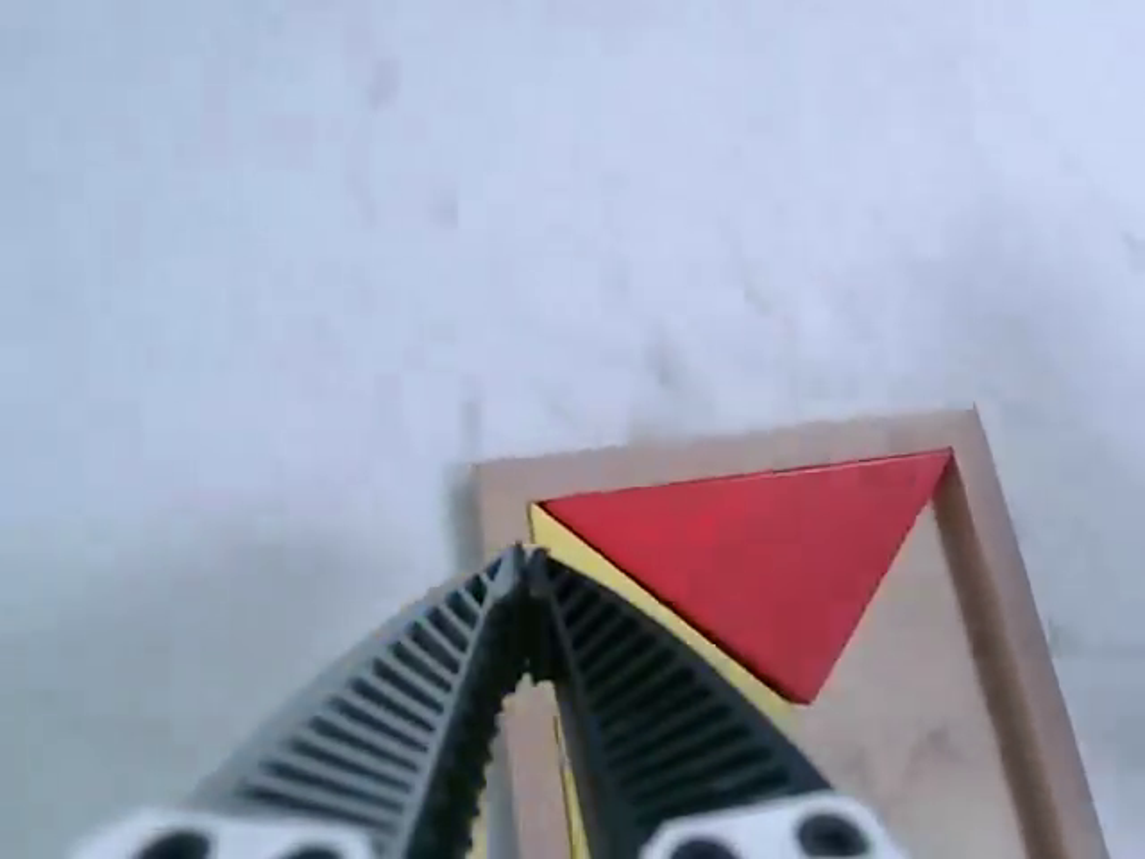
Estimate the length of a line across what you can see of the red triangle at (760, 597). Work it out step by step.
Actual size ≈ 4.2 cm
Edges: (745, 475), (772, 688)
Size in the image = √((772 − 745)² + (688 − 475)²) = 215 px
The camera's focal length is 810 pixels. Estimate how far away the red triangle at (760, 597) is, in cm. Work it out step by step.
Distance from the camera = focal length × actual size / size in the image = 810 × 4.2 / 215 = 15.8 cm
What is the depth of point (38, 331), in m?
0.16
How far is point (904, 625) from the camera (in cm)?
17.0
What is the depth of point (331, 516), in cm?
16.0
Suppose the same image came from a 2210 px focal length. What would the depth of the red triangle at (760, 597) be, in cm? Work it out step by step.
Distance from the camera = focal length × actual size / size in the image = 2210 × 4.2 / 215 = 43.2 cm
